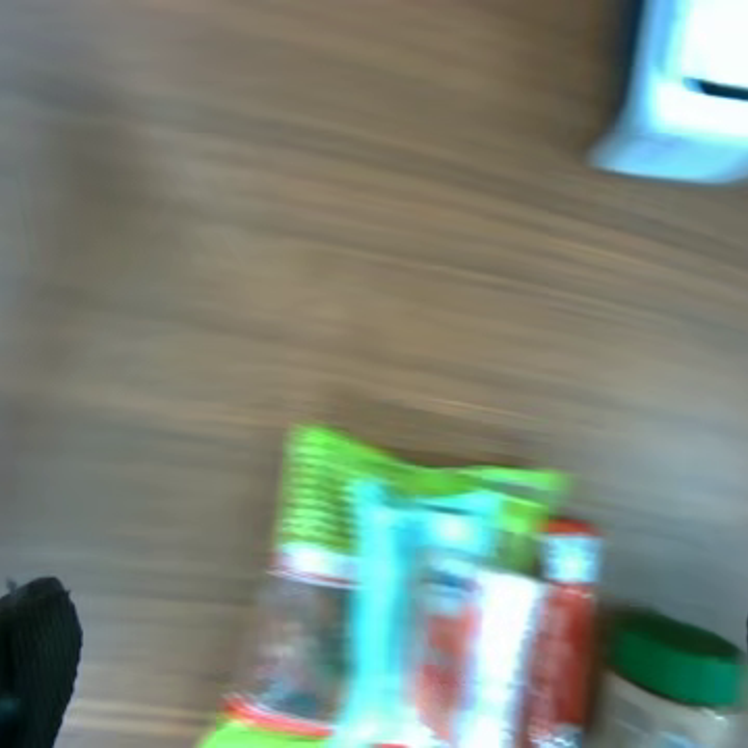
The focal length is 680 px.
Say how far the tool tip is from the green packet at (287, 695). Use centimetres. 26
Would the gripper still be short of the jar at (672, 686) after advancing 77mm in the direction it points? Yep
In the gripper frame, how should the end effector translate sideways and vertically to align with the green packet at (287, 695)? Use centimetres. left 6, down 20
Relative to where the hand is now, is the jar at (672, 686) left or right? right
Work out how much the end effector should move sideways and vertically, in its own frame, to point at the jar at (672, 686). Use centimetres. right 13, down 21
